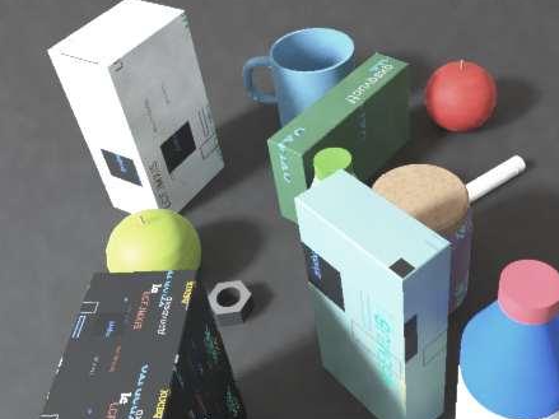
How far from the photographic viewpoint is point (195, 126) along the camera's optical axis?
2.123 ft

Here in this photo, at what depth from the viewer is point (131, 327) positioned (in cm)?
36.6

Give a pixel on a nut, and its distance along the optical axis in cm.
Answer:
[231, 294], 57.4 cm

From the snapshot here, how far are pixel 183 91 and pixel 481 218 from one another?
0.963 ft

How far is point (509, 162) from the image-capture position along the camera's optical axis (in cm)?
62.8

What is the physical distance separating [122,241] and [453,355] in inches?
10.77

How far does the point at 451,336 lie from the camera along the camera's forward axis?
52.0cm

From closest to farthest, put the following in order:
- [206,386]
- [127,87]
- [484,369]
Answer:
[484,369], [206,386], [127,87]

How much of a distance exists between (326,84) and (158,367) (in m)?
0.395

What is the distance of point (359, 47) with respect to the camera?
839 mm

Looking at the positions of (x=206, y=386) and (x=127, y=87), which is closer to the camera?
(x=206, y=386)

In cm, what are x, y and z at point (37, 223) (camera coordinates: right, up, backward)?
(-23.3, -1.3, -68.4)

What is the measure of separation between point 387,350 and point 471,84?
1.127 ft

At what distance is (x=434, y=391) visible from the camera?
0.447 metres

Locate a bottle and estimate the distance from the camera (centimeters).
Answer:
(515, 389), 33.6 centimeters

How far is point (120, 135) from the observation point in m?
0.590

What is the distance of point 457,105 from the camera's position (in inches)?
25.64

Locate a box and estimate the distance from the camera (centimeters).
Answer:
(141, 105), 57.8 centimeters

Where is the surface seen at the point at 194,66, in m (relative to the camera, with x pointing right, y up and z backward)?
(-0.077, 0.129, -0.619)
